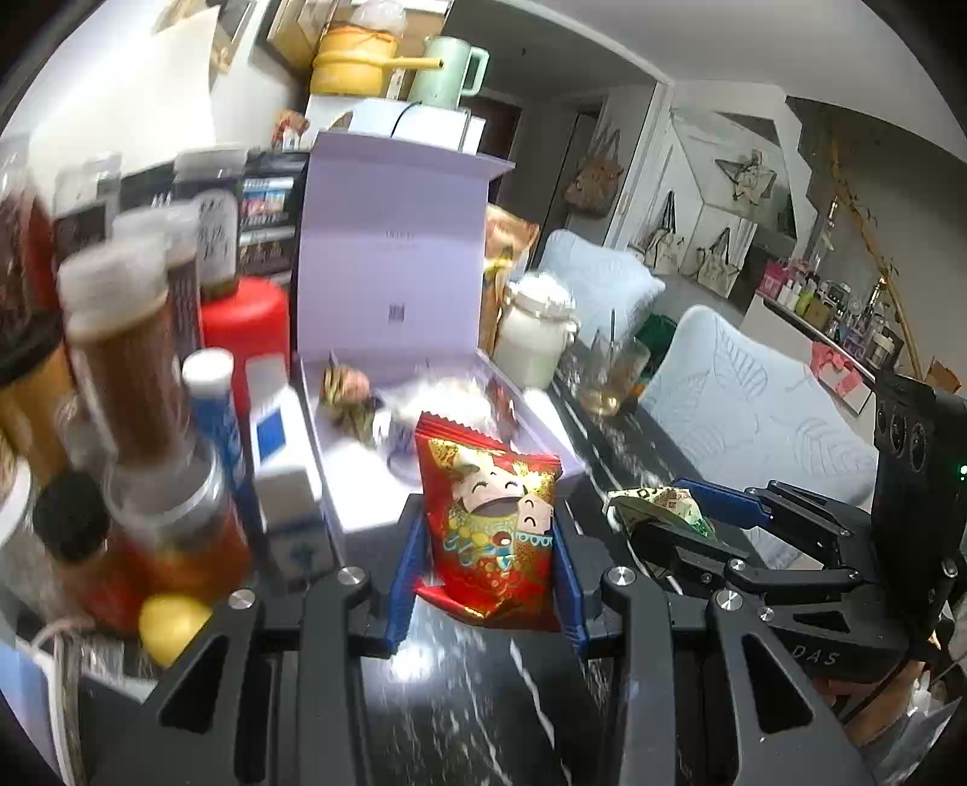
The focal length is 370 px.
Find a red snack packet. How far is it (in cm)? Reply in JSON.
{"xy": [488, 497], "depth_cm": 9.8}
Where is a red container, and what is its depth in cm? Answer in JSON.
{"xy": [246, 323], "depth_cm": 22.4}
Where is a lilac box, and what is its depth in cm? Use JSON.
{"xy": [391, 255], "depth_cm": 37.6}
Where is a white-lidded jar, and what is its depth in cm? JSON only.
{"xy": [182, 288], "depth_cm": 14.9}
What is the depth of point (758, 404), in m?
0.478
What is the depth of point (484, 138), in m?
3.101
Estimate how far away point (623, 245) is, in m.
1.880
